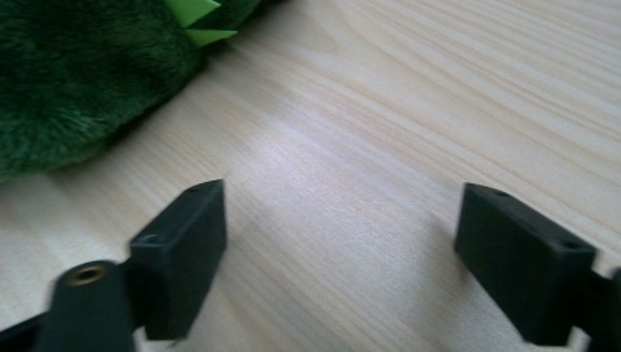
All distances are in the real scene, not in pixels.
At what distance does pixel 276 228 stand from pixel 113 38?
3.13 inches

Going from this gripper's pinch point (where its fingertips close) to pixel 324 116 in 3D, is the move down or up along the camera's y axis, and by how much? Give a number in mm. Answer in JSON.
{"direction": "up", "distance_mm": 30}

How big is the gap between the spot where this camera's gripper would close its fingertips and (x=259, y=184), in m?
0.027

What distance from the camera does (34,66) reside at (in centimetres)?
9.0

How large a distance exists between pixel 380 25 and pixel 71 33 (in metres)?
0.124

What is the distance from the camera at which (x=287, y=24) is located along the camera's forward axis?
0.154 m

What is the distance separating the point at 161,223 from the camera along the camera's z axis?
65 mm

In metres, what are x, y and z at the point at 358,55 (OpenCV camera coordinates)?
(0.022, -0.055, 0.144)

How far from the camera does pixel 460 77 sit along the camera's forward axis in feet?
0.452

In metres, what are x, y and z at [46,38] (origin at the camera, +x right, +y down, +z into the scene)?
(-0.074, -0.039, 0.089)

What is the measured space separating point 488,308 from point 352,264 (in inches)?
1.66

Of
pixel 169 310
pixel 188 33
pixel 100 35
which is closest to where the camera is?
pixel 169 310

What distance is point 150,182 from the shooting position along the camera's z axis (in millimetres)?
115

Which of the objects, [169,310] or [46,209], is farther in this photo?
[46,209]

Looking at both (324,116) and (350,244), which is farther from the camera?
(324,116)

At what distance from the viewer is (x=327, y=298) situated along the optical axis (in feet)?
0.316

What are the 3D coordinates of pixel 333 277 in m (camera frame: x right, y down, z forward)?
(0.007, 0.032, 0.099)

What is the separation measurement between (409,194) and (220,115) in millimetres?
79

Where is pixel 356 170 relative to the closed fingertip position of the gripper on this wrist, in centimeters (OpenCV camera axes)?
(0.8, -0.8, 0.4)

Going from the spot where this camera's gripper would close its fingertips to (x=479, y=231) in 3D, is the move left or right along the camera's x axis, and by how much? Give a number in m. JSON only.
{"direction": "right", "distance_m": 0.034}

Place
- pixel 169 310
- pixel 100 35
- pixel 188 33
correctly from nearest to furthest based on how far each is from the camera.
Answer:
1. pixel 169 310
2. pixel 100 35
3. pixel 188 33

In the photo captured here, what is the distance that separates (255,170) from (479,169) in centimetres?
8.2

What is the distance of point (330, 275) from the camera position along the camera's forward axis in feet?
0.327

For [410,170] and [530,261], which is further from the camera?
[410,170]

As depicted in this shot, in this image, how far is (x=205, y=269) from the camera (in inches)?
2.94

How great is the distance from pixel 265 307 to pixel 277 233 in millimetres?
23

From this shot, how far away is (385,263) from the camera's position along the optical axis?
0.332 ft
